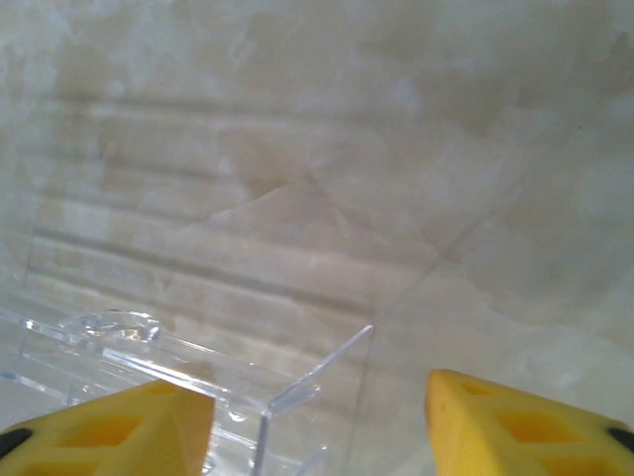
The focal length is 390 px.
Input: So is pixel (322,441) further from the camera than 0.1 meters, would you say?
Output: Yep
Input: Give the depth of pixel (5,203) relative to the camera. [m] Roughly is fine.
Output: Approximately 0.23 meters
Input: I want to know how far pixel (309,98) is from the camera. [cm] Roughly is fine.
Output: Approximately 17 centimeters
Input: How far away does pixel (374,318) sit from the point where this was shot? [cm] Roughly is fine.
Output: Approximately 16 centimeters
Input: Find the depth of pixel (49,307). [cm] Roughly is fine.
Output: Approximately 21 centimeters
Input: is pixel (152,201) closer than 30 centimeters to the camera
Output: Yep
